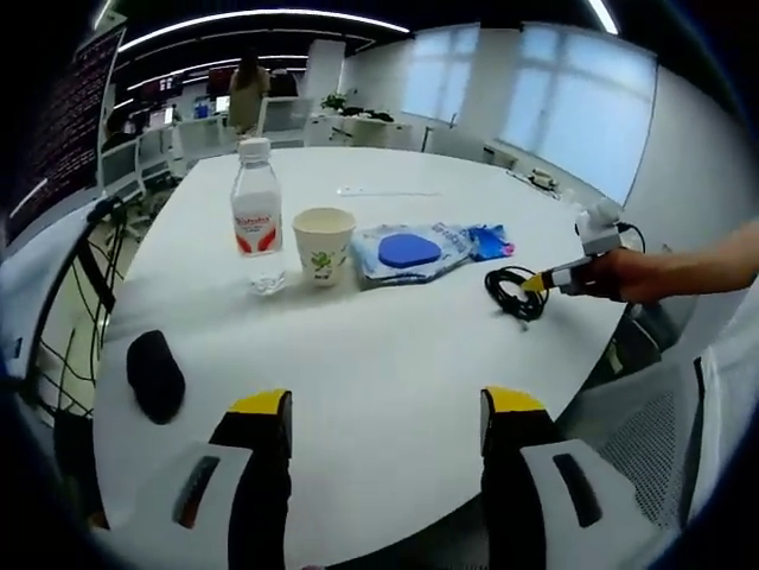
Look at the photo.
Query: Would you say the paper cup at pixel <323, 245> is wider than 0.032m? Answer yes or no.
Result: Yes.
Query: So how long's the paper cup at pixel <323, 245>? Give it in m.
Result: 0.096m.
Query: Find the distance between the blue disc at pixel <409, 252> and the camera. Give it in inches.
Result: 15.1in.
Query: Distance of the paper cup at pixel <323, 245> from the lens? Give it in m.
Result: 0.262m.
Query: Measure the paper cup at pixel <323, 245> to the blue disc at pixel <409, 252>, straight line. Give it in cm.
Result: 15.9cm.
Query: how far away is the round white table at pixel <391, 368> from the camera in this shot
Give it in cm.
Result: 23.7cm.
